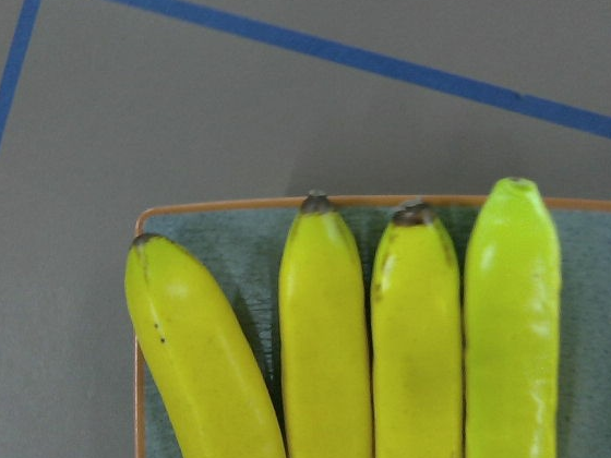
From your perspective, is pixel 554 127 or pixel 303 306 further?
pixel 554 127

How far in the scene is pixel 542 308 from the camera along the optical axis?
0.18 metres

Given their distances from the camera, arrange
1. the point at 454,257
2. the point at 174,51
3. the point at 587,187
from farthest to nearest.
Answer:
the point at 174,51 > the point at 587,187 > the point at 454,257

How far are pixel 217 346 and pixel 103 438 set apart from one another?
0.14 metres

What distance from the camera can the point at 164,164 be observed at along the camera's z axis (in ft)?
0.92

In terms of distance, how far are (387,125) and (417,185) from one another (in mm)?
35

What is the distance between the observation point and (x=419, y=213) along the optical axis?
0.19 meters

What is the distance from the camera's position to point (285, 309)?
0.20 m

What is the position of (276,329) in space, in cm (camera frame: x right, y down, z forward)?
(-1.2, 4.4, 21.9)

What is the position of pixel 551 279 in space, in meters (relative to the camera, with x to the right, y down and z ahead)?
(0.091, 0.019, 0.186)

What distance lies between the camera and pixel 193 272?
198 millimetres

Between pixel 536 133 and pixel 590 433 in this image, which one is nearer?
pixel 590 433

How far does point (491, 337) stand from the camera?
190 mm

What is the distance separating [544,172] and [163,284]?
192 millimetres

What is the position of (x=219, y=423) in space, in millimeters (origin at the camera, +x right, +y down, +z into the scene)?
(-33, 76, 197)

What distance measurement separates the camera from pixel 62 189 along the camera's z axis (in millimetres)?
288

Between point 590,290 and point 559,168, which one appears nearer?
point 590,290

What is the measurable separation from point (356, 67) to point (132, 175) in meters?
0.14

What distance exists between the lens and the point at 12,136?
11.46 inches

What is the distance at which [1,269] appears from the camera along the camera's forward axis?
0.961 ft

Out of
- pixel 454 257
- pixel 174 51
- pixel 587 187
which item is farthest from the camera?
pixel 174 51

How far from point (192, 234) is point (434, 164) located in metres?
0.13

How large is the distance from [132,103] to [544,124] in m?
0.22
